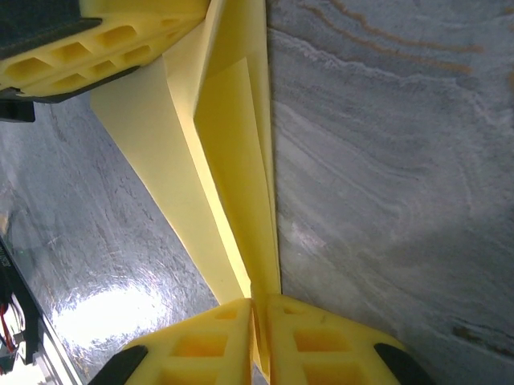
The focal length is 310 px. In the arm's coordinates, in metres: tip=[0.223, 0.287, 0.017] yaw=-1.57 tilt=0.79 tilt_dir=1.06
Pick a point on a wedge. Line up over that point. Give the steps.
Wedge: at (232, 160)
Where the gripper would land: (261, 311)
Error right in the picture ≈ -0.011 m
Error up in the picture ≈ 0.045 m
Picture right, in the arm's axes = (cos(yaw), sin(yaw)) = (cos(-1.57), sin(-1.57)) = (0.001, -1.000)
Picture up, in the arm's axes = (-sin(yaw), cos(yaw)) = (1.000, 0.001)
Move = error right × picture right + error up × picture up = -0.011 × (0.001, -1.000) + 0.045 × (1.000, 0.001) = (0.045, 0.011) m
Target = tip + move = (0.223, 0.287) + (0.045, 0.011) = (0.268, 0.298) m
Distance to move = √(0.045² + 0.011²) = 0.046 m
Lined up before moving (within 0.02 m)? 0.046 ≥ 0.02, so no
